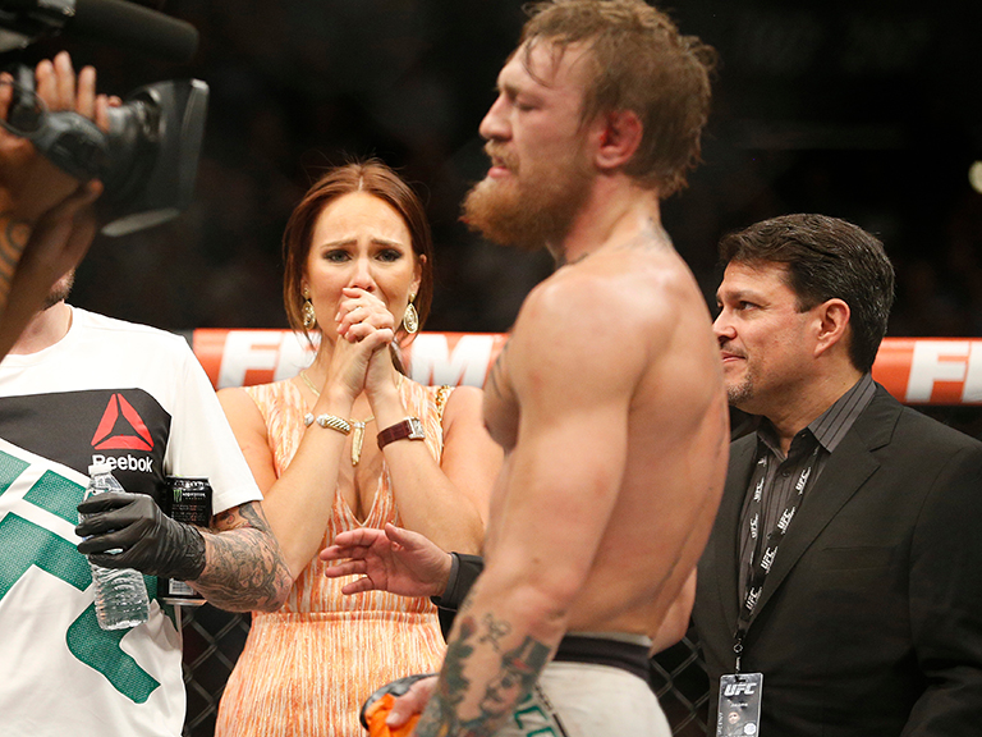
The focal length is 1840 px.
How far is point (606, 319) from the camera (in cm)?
178.3
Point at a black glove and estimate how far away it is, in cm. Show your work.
Location: (138, 536)
Edge pixels: (77, 512), (203, 562)
Apparent span = √((203 - 77)² + (562 - 512)²) = 136 px
True span ≈ 15.7 cm
Distance from the camera = focal length × true span / apparent span = 1840 × 15.7 / 136 = 212.4 cm
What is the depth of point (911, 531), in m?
2.46
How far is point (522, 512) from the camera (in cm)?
176.4
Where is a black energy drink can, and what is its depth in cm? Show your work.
Location: (194, 515)
Edge pixels: (182, 604), (192, 477)
Apparent span = √((192 - 182)² + (604 - 477)²) = 127 px
True span ≈ 15.8 cm
Distance from the camera = focal length × true span / apparent span = 1840 × 15.8 / 127 = 228.9 cm
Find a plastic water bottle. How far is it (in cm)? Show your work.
Location: (115, 581)
Edge pixels: (99, 462), (124, 628)
Apparent span = √((124 - 99)² + (628 - 462)²) = 168 px
True span ≈ 20.2 cm
Distance from the camera = focal length × true span / apparent span = 1840 × 20.2 / 168 = 221.2 cm
